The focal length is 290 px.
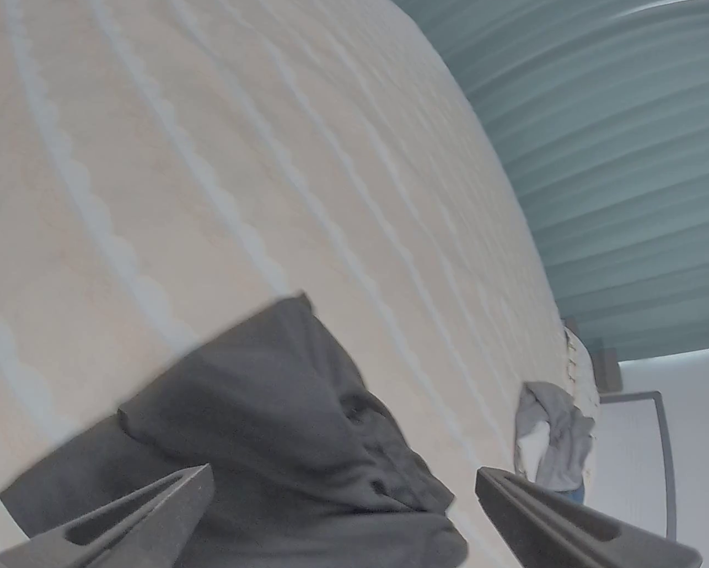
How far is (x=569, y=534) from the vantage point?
0.126 ft

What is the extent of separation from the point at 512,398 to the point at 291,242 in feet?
1.576

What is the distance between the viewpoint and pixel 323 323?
209 mm

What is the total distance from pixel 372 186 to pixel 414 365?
0.193 metres

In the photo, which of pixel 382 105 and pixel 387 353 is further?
pixel 382 105

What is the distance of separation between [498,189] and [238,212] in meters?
0.870

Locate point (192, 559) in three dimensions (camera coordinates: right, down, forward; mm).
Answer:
(-78, 128, 85)

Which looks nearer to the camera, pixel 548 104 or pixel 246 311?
pixel 246 311

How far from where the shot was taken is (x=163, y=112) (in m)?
0.167

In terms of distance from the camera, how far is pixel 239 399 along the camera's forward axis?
0.131 meters

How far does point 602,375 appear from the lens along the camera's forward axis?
1.282m

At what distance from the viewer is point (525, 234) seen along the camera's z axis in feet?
3.220

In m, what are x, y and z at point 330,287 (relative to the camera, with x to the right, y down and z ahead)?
(-0.019, 0.003, 0.226)

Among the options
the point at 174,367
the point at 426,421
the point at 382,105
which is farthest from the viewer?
the point at 382,105

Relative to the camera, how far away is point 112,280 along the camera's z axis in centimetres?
12.1

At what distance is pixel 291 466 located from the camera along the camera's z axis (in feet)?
0.441

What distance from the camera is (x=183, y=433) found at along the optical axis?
0.109 metres

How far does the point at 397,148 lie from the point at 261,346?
1.129ft

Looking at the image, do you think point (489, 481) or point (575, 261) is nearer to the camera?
point (489, 481)

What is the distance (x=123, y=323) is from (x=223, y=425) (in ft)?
0.240

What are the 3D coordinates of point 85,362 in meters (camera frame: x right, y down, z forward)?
(-0.127, 0.032, 0.099)

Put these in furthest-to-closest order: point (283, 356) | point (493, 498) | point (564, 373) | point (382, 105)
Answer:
point (564, 373)
point (382, 105)
point (283, 356)
point (493, 498)

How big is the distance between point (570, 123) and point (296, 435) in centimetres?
161.4
